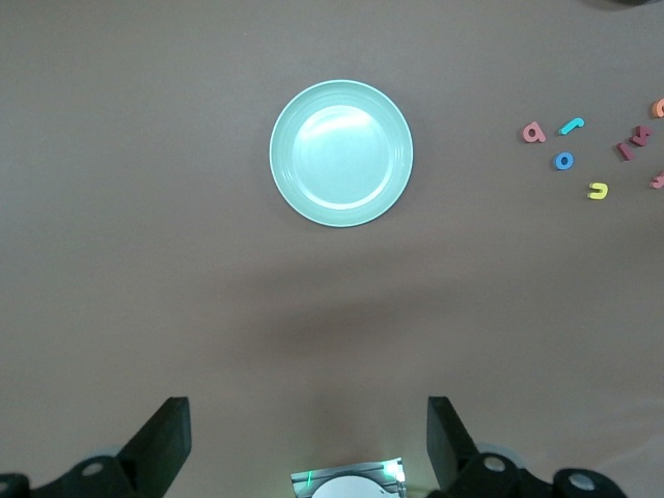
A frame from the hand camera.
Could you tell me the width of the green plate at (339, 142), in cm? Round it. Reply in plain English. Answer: The estimated width of the green plate at (339, 142) is 20 cm.
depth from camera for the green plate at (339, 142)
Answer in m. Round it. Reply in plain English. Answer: The camera sees the green plate at (339, 142) at a depth of 0.57 m.
